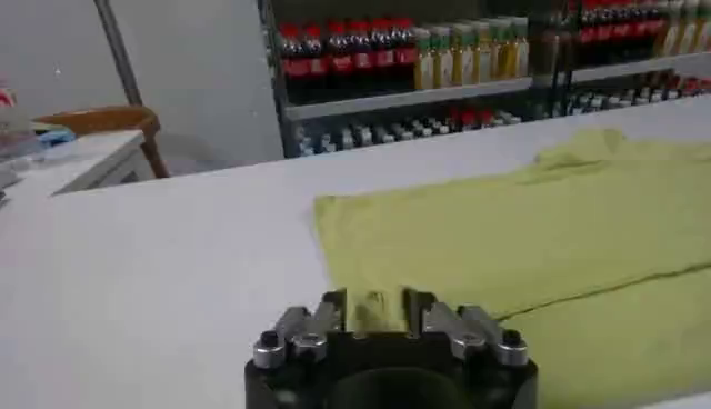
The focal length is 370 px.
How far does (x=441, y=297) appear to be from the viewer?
25.3 cm

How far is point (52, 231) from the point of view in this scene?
40.3 centimetres

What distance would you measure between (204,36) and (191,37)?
0.055 metres

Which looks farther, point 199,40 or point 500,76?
point 199,40

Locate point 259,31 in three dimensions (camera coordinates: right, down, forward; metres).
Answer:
(-0.416, -0.759, 1.561)

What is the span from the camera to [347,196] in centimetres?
40.7

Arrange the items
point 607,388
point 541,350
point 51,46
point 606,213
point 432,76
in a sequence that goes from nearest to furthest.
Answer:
point 607,388
point 541,350
point 606,213
point 432,76
point 51,46

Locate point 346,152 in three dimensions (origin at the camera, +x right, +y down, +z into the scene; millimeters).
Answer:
(-16, -83, 540)

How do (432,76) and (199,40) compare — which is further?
(199,40)

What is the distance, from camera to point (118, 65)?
1532mm

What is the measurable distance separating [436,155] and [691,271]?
0.983ft

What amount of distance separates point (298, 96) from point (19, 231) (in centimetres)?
93.7

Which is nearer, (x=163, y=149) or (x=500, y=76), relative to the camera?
(x=500, y=76)

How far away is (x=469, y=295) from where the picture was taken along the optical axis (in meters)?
0.251

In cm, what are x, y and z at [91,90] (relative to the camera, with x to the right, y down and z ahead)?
(-114.1, -51.0, 156.4)

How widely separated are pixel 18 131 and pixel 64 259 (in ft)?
1.436

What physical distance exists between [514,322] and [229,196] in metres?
0.344

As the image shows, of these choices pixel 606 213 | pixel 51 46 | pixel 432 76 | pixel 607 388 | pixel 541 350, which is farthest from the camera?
pixel 51 46

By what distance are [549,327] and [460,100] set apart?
1362 mm

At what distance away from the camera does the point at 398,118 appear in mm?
1506

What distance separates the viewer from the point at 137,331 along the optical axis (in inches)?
9.87

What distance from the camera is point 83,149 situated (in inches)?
28.51

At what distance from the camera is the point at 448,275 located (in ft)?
0.892
